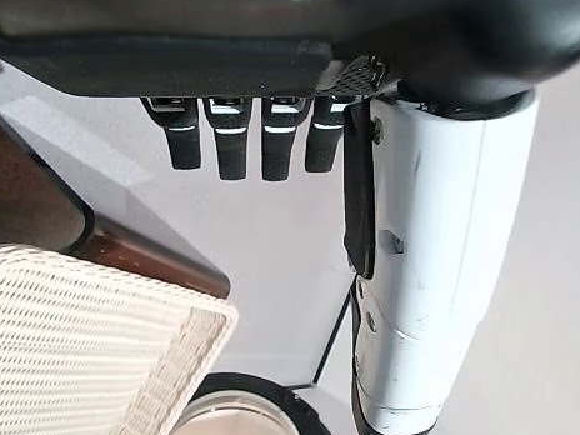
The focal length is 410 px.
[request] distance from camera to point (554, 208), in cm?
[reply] Somewhere near 116.7 cm.
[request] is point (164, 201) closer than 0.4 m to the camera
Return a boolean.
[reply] false
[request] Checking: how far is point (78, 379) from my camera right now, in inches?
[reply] I'd say 15.5 in.
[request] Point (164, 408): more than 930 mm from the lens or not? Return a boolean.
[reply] false
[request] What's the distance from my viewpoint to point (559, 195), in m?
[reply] 1.158 m from the camera.
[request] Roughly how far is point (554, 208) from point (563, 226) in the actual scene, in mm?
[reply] Roughly 61 mm in a straight line.
